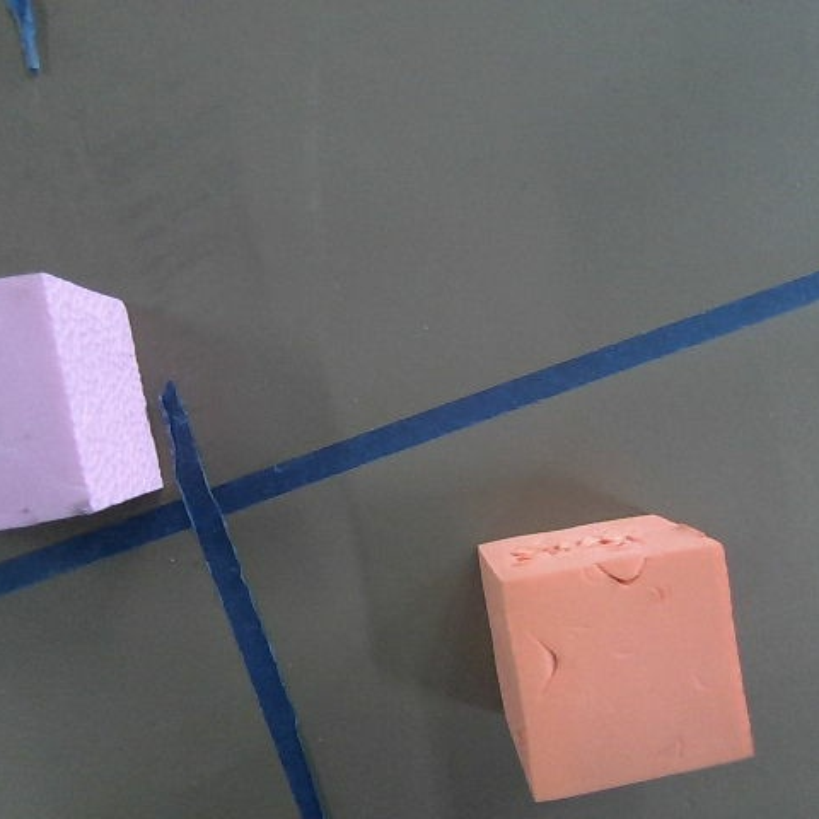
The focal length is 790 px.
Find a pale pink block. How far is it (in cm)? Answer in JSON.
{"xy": [45, 439], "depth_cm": 19.2}
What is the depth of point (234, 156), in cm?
25.3
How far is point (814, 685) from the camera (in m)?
0.279
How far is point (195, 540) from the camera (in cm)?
25.4
